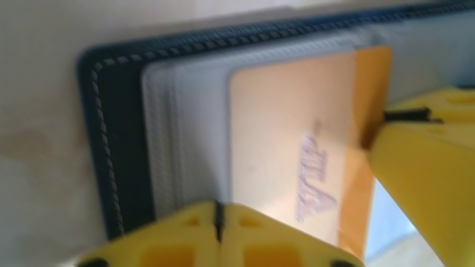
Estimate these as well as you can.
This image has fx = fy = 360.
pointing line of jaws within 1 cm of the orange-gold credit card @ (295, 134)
No
